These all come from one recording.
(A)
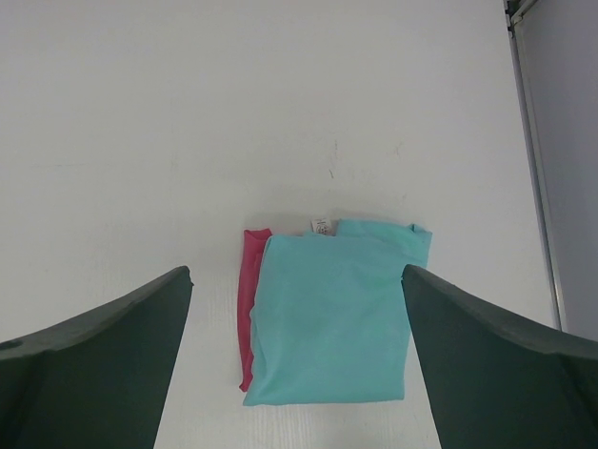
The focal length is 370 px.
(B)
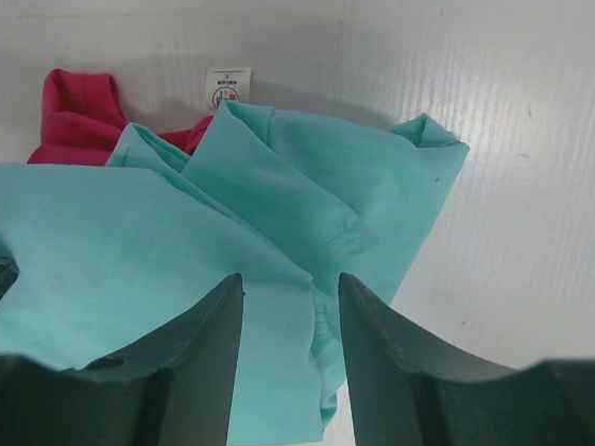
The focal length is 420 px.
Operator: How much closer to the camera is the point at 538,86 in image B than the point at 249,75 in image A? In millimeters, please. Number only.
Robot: 317
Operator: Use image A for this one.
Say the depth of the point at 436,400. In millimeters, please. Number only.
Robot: 115
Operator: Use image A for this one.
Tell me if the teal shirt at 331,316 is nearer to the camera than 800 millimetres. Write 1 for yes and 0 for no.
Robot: 1
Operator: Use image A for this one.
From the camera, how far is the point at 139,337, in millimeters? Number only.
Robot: 101
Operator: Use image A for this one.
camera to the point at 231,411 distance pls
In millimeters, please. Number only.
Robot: 460
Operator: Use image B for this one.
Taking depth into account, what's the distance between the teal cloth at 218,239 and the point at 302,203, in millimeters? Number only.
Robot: 43
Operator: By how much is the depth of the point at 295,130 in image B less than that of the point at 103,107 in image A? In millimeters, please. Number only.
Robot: 320
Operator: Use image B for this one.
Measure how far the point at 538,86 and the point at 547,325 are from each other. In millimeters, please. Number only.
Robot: 149
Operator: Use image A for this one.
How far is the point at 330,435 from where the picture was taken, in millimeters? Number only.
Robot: 462
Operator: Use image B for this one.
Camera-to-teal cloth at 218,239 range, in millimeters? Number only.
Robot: 166
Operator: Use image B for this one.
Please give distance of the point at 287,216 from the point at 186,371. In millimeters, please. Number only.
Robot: 120
